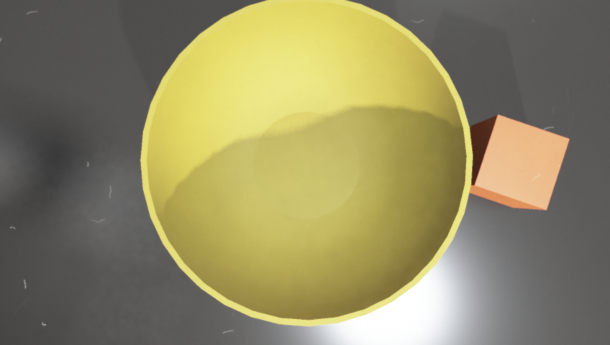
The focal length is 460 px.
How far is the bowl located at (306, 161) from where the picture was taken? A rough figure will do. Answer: about 293 millimetres
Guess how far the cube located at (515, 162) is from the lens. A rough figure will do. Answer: about 255 millimetres
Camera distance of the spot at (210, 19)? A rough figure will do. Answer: about 301 millimetres
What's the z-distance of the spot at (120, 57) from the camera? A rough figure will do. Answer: about 300 millimetres
